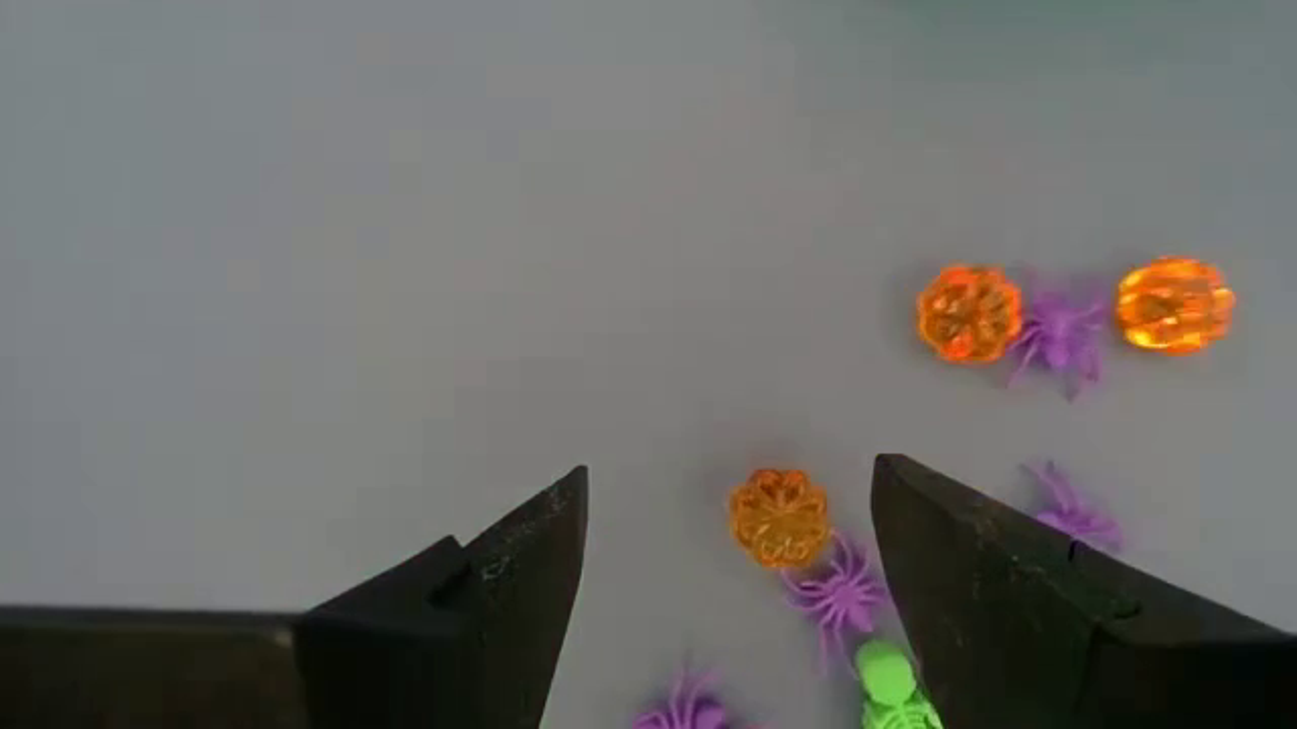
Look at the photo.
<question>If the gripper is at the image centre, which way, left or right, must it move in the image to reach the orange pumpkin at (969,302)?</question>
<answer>Right.</answer>
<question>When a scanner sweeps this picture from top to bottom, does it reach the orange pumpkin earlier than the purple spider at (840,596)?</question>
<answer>Yes.</answer>
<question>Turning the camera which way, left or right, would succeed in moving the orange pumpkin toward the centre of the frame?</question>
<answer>Right.</answer>
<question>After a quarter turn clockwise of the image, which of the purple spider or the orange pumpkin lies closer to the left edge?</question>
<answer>The purple spider.</answer>
